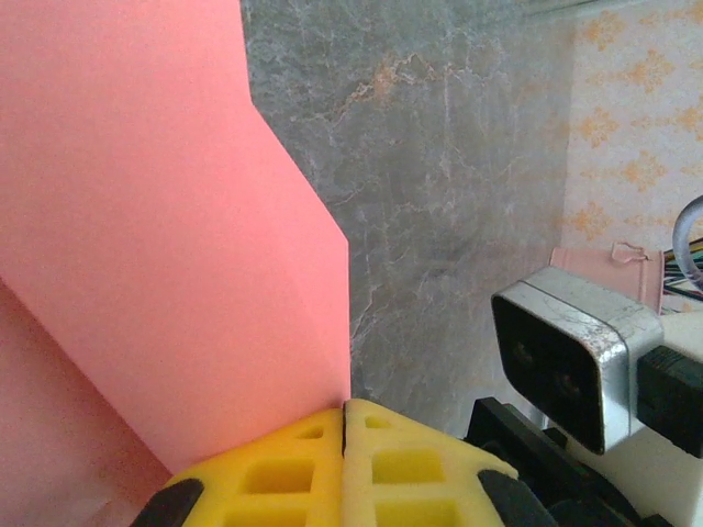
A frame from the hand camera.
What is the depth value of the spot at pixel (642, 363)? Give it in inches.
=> It's roughly 4 inches from the lens.
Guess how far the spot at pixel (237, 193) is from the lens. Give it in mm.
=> Looks like 65 millimeters.
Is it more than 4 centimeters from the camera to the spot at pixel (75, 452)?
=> yes
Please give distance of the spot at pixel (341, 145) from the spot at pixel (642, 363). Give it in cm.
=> They're about 10 centimeters apart.
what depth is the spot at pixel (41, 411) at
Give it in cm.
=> I'd estimate 6 centimeters.
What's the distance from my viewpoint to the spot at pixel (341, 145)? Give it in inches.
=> Roughly 5 inches.
